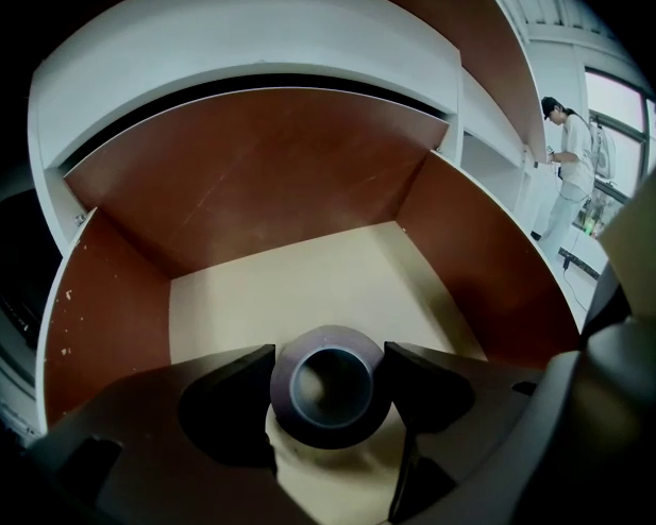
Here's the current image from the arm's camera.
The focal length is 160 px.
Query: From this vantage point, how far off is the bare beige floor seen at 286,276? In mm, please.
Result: 141 millimetres from the camera.
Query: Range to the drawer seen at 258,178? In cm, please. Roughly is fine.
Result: Roughly 9 centimetres.
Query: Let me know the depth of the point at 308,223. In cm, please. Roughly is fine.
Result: I'd estimate 15 centimetres.
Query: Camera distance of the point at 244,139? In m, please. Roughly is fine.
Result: Roughly 0.07 metres.
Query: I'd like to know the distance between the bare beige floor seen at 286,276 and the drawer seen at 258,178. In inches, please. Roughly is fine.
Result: 3 inches
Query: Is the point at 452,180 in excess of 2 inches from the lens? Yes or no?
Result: Yes.
